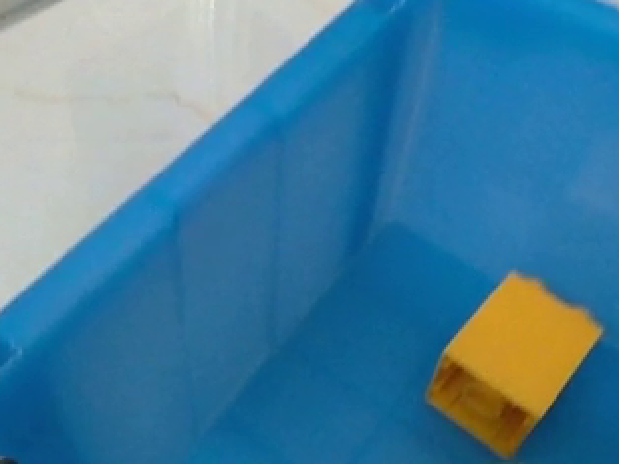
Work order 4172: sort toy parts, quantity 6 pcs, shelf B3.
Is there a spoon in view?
No, there is no spoon in view.
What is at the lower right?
It is a yellow-orange toy building block.
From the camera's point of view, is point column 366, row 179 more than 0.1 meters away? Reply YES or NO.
YES.
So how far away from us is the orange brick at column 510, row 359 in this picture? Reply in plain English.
Approximately 0.232 meters.
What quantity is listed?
The listed quantity is 6 pcs.
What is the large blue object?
A plastic bin
